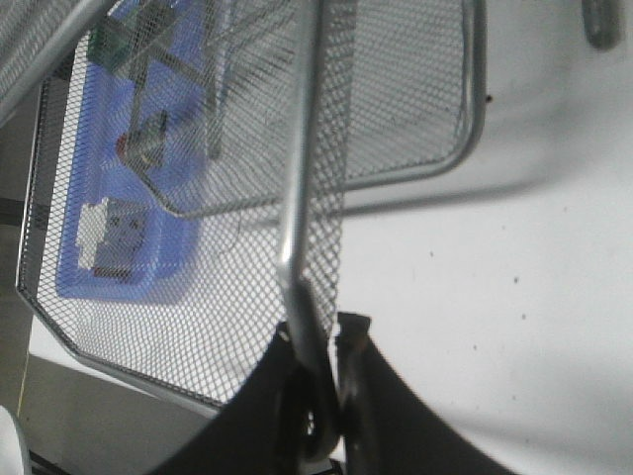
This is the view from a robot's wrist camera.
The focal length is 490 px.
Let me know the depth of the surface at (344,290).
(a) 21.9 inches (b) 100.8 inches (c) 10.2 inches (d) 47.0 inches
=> c
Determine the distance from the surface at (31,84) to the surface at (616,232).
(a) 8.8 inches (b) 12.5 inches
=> a
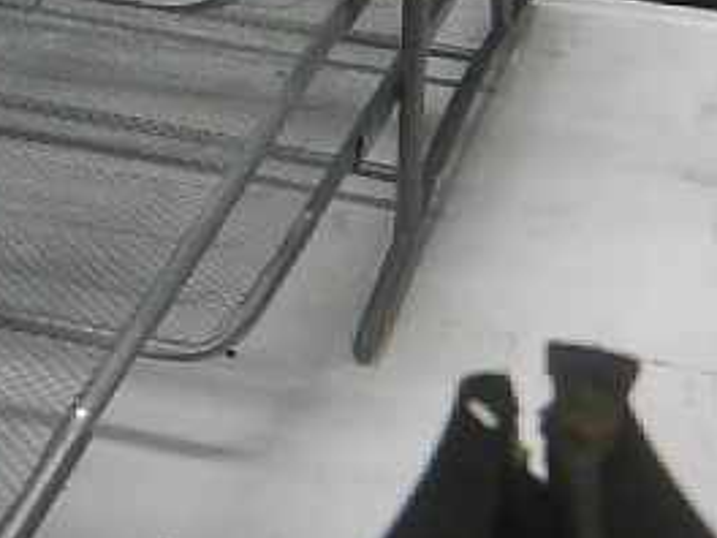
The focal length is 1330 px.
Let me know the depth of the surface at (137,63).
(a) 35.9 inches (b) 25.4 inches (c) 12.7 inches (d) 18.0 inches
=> b
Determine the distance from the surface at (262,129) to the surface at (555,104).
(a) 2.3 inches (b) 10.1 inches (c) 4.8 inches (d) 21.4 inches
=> b
